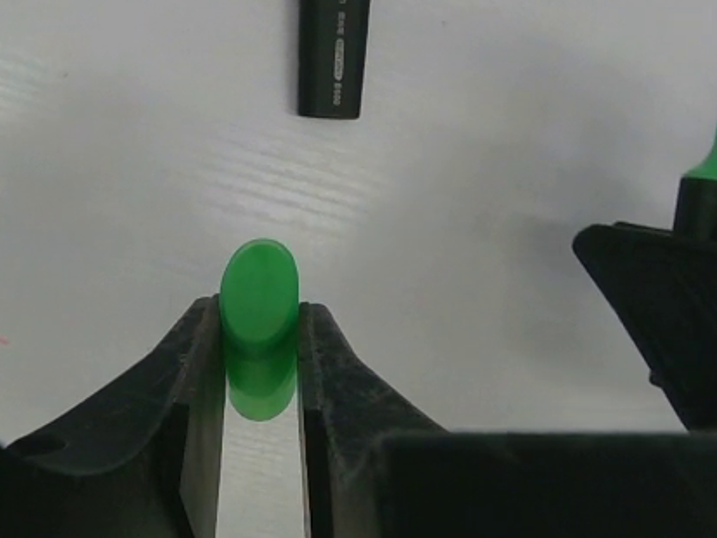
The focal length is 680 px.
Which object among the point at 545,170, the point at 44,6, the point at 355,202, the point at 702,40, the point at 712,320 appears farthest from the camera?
the point at 702,40

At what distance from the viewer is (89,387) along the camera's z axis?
23.4cm

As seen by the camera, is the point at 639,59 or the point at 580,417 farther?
the point at 580,417

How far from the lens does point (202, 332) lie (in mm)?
117

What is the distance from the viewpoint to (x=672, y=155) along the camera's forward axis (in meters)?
0.331

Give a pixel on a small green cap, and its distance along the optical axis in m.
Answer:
[254, 308], 0.130 m

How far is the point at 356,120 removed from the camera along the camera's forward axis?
26.0cm

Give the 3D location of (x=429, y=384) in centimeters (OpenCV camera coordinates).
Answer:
(3.0, 4.9, 29.6)

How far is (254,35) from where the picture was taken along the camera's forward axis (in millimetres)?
237

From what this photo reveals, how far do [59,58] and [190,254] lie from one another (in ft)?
0.262

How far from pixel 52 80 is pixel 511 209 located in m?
0.190

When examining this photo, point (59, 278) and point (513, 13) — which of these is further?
point (513, 13)

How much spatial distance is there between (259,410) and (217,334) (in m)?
0.034

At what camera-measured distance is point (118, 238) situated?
23.0 centimetres

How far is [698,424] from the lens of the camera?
8.86 inches

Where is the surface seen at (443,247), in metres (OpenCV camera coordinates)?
(0.035, -0.009, 0.287)

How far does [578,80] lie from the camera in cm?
30.1

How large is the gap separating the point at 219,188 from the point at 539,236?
0.145 m
